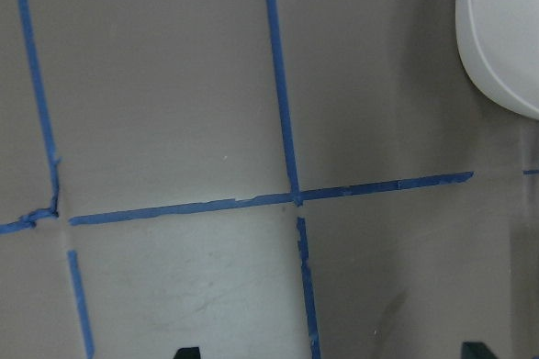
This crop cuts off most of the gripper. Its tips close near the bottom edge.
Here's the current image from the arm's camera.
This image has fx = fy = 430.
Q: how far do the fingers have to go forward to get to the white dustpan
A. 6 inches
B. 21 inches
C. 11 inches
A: C.
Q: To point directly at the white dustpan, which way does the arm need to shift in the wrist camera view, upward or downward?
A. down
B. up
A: B.
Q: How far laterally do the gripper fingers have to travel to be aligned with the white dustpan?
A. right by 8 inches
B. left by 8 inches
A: A.
